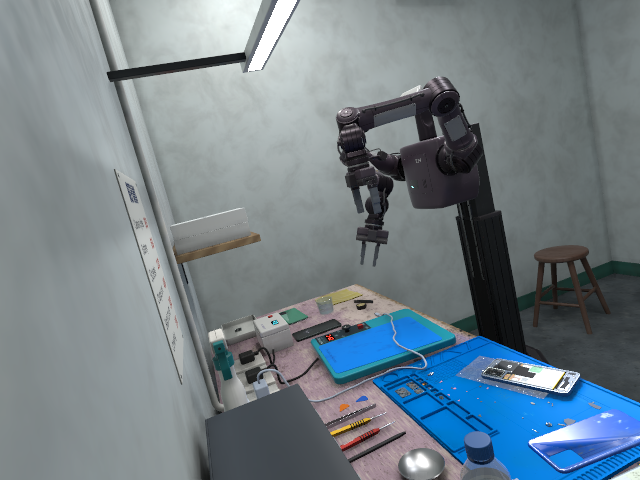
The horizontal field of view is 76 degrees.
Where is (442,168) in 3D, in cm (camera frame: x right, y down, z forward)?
(45.3, -26.5, 152.3)

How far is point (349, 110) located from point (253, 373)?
30.65 inches

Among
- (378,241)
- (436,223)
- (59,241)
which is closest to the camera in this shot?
(59,241)

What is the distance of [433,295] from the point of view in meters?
2.67

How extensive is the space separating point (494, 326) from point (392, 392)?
1.09 metres

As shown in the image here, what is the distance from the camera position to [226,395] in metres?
0.68

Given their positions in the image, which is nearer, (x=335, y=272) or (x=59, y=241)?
(x=59, y=241)

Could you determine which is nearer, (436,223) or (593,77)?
(436,223)

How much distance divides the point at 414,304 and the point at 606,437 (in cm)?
203.3

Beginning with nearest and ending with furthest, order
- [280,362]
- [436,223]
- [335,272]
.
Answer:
1. [280,362]
2. [335,272]
3. [436,223]

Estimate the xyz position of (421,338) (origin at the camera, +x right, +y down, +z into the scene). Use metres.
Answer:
(0.258, 0.251, 1.047)

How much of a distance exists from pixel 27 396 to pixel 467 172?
1482mm

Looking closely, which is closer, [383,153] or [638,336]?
[383,153]

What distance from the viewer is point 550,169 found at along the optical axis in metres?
2.90

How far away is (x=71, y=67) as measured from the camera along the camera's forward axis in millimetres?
429

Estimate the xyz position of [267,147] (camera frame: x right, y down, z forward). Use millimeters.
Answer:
(-290, -511, 2273)

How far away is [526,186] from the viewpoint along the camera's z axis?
2840 millimetres

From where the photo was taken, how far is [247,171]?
2248mm

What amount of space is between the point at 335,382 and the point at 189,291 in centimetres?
80.7

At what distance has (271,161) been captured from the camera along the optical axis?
7.496ft

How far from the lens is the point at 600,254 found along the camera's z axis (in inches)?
121.84

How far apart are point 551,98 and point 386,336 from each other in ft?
8.45

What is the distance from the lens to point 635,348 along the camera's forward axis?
83.39 inches
